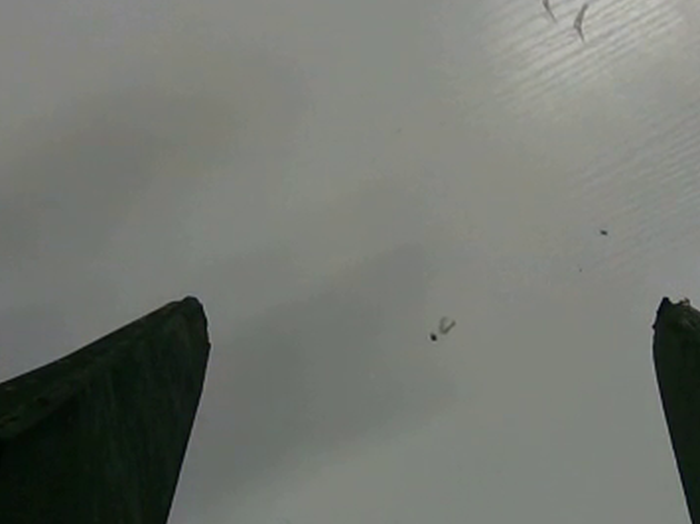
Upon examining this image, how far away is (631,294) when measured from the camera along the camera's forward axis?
288mm

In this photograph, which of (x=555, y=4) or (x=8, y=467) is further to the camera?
(x=555, y=4)

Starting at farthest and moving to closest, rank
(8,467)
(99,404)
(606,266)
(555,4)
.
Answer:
(606,266)
(555,4)
(99,404)
(8,467)

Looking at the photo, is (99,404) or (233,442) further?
(233,442)

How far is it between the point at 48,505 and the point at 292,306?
0.641 ft

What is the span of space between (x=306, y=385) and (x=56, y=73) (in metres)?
0.14

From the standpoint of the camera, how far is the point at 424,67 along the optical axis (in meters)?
0.27

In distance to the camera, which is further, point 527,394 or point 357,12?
point 527,394

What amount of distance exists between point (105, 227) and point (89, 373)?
0.617ft

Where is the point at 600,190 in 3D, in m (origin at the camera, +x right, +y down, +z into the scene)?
(0.094, -0.027, 0.280)

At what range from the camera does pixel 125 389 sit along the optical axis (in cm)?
12.1

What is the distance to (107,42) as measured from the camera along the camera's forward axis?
27.4cm

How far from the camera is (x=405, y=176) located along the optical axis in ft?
0.93

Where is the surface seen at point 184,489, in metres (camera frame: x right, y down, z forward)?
(-0.062, 0.087, 0.313)

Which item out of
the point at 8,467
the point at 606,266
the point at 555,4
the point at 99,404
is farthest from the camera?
the point at 606,266

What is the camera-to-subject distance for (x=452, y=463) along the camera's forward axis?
30.6 centimetres

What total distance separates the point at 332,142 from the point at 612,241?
0.365 feet

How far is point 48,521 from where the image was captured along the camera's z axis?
0.10 m

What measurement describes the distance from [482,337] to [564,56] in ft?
0.36

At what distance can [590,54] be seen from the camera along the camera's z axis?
10.60 inches

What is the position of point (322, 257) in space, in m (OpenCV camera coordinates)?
(-0.009, -0.002, 0.290)

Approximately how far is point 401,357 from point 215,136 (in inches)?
4.18

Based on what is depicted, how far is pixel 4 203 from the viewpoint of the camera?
291mm
